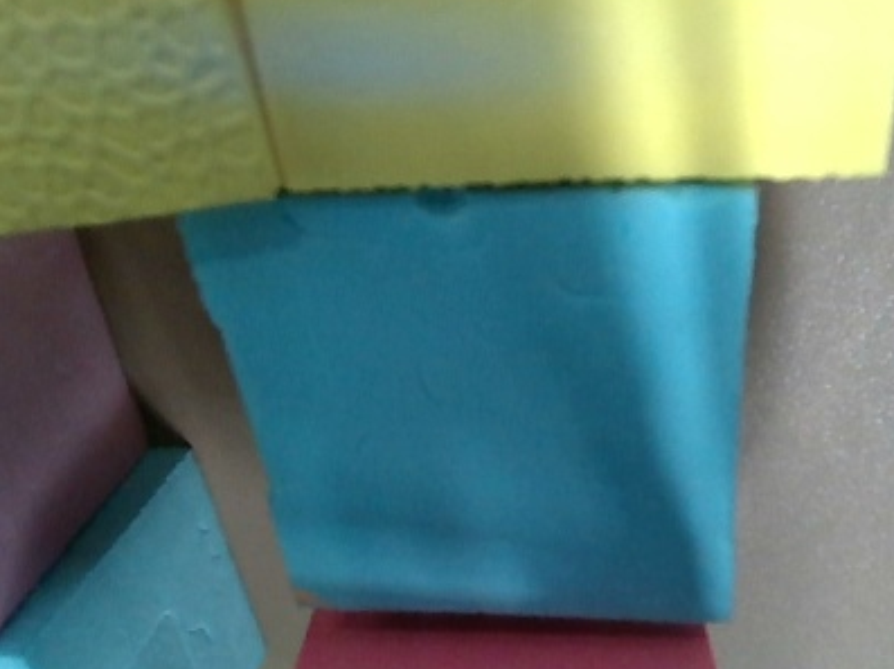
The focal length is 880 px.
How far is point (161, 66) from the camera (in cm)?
8.0
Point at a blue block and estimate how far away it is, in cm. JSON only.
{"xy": [489, 379], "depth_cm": 9.9}
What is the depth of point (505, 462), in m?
0.105
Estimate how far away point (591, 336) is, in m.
0.095
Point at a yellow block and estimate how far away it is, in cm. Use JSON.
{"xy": [465, 21], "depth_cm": 7.7}
